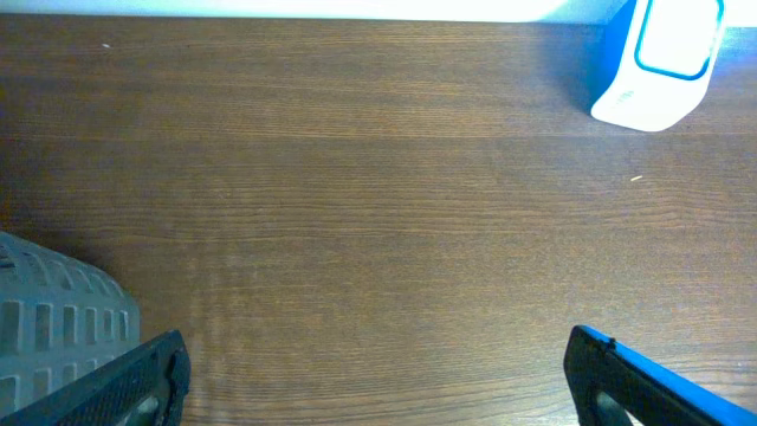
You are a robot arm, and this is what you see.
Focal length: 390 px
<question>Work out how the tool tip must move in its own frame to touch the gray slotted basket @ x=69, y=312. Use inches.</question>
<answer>It's 7.5 inches to the left, 3.3 inches down and 4.3 inches forward.</answer>
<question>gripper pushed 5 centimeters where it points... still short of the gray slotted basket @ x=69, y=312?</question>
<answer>Yes</answer>
